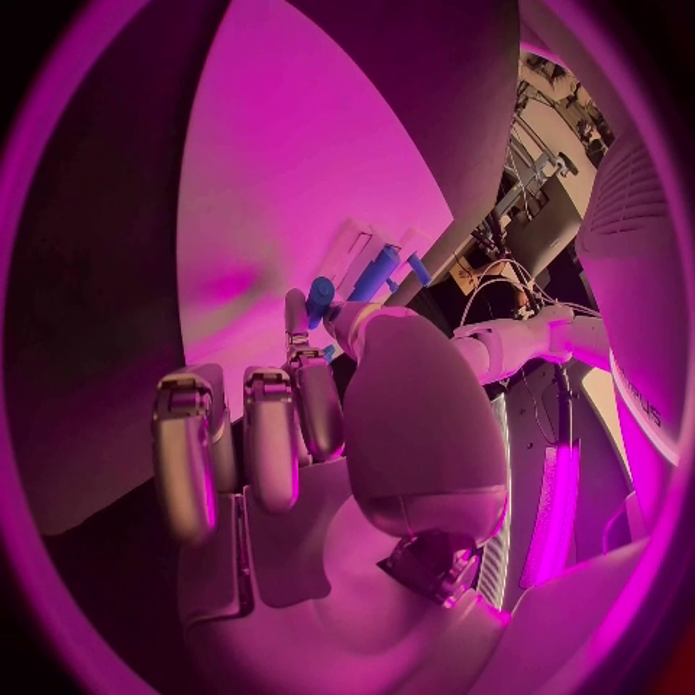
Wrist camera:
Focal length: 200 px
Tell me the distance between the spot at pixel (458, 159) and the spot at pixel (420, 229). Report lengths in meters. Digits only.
0.090
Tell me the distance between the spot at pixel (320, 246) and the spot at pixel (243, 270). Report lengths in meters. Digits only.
0.059
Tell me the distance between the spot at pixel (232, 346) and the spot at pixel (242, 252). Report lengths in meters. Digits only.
0.081
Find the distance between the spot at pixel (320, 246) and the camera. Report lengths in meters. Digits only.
0.136
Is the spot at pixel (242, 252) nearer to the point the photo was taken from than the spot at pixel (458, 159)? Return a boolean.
True
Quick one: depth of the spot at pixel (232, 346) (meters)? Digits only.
0.150
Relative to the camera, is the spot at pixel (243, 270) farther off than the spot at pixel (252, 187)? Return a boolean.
True
